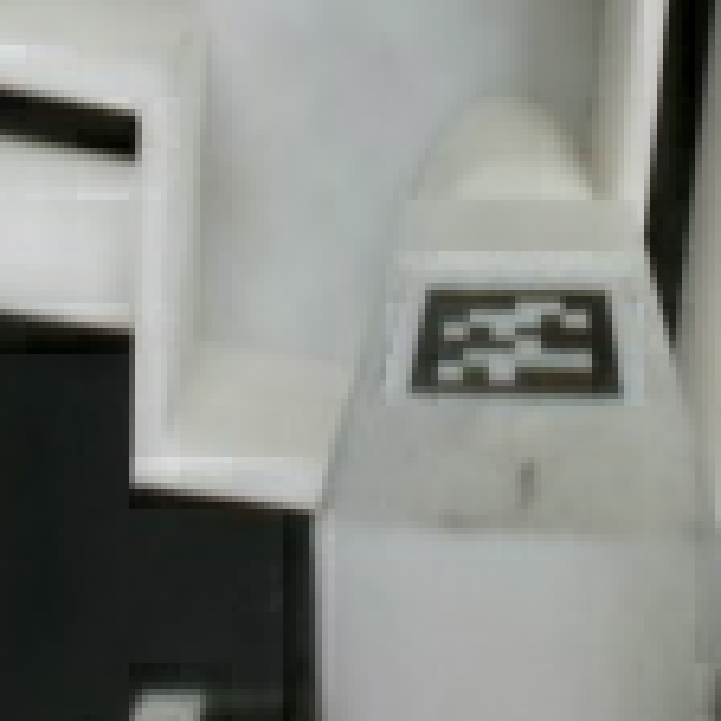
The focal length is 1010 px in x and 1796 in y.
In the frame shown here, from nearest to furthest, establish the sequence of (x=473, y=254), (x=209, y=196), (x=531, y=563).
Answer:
(x=531, y=563) < (x=473, y=254) < (x=209, y=196)

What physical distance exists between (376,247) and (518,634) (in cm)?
10.5

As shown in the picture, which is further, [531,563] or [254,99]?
[254,99]

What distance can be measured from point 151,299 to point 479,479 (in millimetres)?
86

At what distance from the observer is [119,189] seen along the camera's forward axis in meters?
0.158

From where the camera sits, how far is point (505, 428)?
79 millimetres

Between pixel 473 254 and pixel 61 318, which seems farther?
pixel 61 318

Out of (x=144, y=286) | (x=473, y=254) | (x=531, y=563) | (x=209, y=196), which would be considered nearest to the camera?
(x=531, y=563)

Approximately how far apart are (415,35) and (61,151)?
0.193 feet

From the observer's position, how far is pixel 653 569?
0.068 metres

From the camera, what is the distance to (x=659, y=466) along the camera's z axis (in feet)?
0.244

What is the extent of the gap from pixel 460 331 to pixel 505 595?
0.025 m

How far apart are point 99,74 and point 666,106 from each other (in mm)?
89

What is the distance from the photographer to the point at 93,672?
0.629ft

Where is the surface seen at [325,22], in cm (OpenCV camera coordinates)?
(-0.6, -3.1, 16.5)

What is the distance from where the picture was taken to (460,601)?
69mm

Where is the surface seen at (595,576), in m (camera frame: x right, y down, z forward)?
(0.016, 0.008, 0.068)

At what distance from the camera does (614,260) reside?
0.339ft

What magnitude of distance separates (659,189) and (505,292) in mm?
79

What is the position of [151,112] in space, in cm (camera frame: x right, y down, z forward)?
(-2.9, -2.0, 14.4)

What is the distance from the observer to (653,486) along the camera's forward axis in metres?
0.073

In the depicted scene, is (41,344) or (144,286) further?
(41,344)

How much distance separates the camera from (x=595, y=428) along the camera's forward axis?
0.259 feet
